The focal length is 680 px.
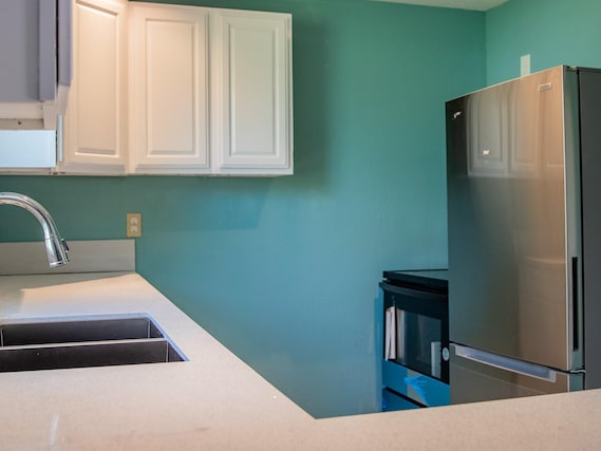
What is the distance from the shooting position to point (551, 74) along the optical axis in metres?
2.26

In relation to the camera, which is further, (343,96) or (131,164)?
(343,96)

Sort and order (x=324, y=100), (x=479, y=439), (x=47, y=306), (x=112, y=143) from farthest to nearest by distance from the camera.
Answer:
(x=324, y=100) → (x=112, y=143) → (x=47, y=306) → (x=479, y=439)

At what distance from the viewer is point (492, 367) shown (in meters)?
2.55

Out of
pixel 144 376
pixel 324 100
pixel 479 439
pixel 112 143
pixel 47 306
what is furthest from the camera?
pixel 324 100

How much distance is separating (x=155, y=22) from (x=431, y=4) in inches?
60.6

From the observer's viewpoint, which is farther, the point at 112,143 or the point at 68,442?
the point at 112,143

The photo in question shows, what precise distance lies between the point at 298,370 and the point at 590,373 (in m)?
1.53

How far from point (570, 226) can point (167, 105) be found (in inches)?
66.0

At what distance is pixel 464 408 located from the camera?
33.9 inches

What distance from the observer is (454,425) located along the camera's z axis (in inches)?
30.6

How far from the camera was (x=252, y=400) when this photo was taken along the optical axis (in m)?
1.03

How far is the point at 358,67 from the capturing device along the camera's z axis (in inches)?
137

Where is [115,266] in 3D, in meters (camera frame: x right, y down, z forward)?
(-0.84, 0.19, 3.10)

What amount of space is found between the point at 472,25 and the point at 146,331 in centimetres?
264

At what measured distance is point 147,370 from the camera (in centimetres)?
130

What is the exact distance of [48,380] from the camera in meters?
1.22

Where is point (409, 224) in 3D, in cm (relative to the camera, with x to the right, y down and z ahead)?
(58, -1, 357)

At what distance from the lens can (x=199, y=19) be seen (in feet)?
9.52

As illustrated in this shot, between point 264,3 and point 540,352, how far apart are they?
2.08m

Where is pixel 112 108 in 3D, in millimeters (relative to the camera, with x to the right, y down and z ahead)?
(-759, -473, 2739)

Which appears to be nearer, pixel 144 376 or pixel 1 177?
pixel 144 376

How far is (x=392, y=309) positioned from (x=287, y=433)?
2550mm
